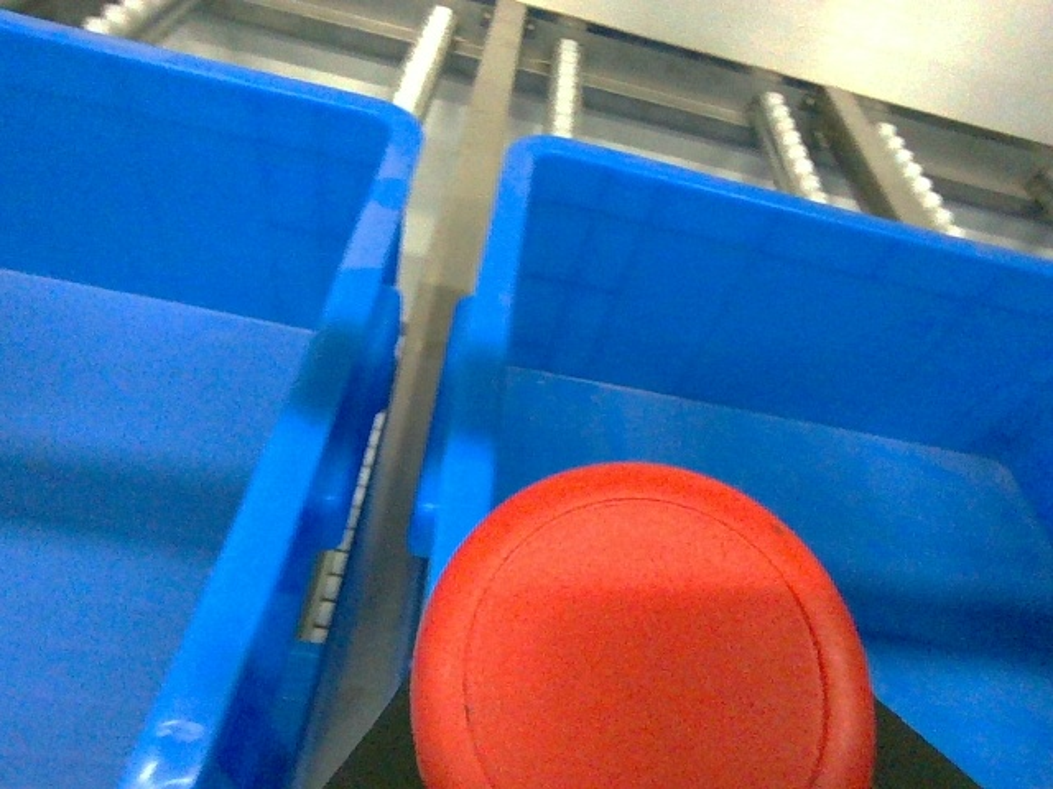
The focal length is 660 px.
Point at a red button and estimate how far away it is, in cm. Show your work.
Pixel: (630, 628)
Edge pixels: (422, 626), (853, 626)
Apparent span = 853 - 422 = 431 px
Physical span ≈ 4.2 cm
Depth = focal length * physical span / apparent span = 660 * 4.2 / 431 = 6.4 cm
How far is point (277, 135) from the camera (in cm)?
31.8
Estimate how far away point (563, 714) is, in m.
0.064
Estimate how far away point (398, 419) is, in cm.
37.9
